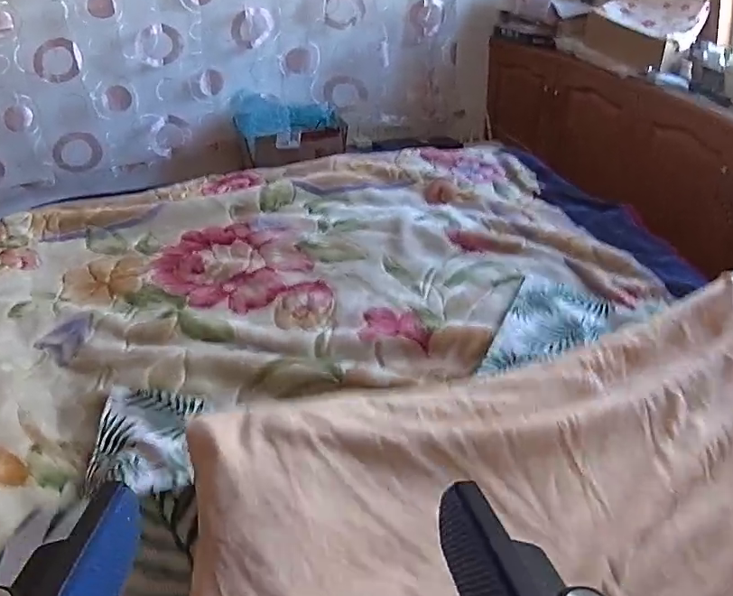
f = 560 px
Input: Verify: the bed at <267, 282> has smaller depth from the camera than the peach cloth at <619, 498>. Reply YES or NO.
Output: NO.
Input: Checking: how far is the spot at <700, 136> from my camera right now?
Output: 1.33 m.
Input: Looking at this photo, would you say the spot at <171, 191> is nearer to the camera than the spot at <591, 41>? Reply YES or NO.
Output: YES.
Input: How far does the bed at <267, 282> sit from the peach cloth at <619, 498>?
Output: 0.67 m.
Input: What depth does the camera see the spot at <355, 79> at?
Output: 1.84 m.
